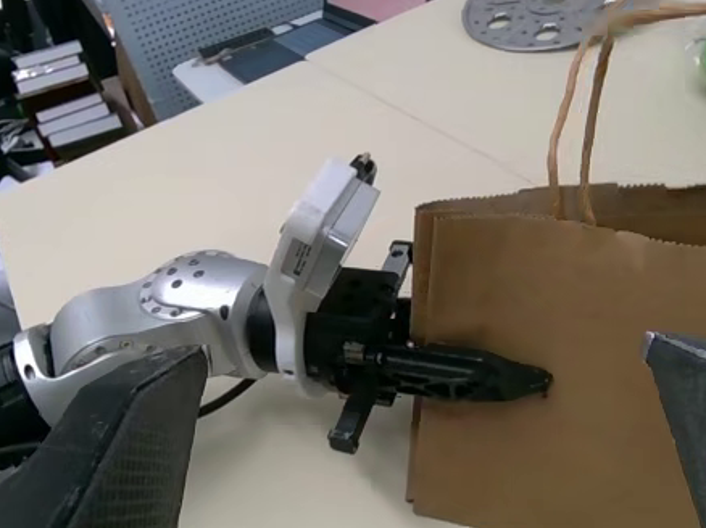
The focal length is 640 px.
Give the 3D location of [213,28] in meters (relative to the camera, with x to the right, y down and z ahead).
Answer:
(-0.264, -0.450, 1.237)

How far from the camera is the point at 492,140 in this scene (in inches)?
21.69

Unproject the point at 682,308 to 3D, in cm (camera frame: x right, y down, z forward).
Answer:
(11.9, 1.6, 22.5)

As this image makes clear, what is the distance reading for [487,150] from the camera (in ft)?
1.775

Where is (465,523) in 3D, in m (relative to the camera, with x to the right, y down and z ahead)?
(0.054, 0.125, 0.299)

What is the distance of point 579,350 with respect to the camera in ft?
0.811

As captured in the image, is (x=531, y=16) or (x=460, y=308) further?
(x=531, y=16)

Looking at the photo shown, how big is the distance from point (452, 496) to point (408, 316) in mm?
90

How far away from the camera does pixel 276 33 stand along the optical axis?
123.4cm

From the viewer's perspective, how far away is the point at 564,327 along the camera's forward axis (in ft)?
0.809

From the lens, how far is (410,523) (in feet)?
1.010

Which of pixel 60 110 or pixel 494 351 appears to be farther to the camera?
pixel 60 110

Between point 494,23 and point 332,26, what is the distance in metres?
0.548

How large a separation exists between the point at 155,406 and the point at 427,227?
7.46 inches

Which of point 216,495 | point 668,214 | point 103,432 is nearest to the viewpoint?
point 103,432

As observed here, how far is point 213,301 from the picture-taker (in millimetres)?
298

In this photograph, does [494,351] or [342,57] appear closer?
[494,351]

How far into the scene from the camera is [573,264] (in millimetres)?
238

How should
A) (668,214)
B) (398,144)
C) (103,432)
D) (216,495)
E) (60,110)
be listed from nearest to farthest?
(103,432) → (668,214) → (216,495) → (398,144) → (60,110)

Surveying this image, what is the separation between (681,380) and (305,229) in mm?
170

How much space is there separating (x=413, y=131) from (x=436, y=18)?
0.255 m

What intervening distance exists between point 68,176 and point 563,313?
1.792 ft

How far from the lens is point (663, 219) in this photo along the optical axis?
240 mm
